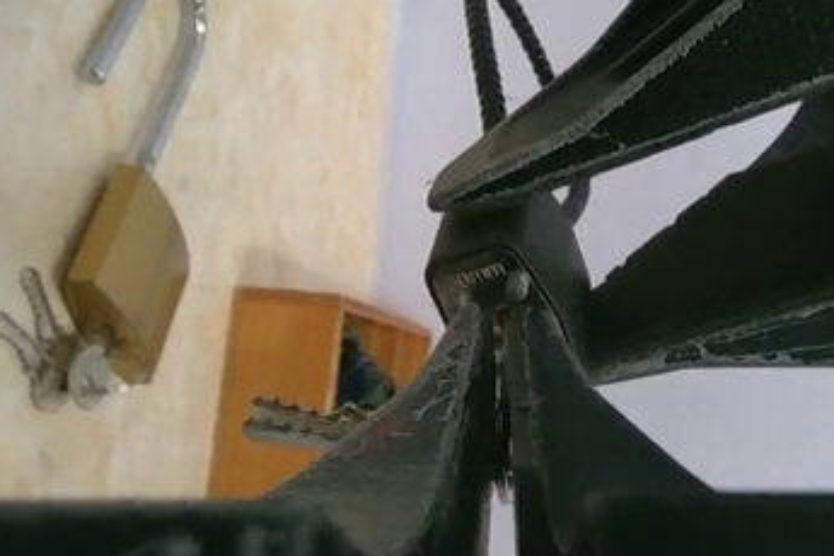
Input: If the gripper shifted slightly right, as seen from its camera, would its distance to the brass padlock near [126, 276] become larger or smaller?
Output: larger
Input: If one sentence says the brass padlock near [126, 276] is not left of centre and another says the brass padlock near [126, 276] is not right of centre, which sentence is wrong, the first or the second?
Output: the first
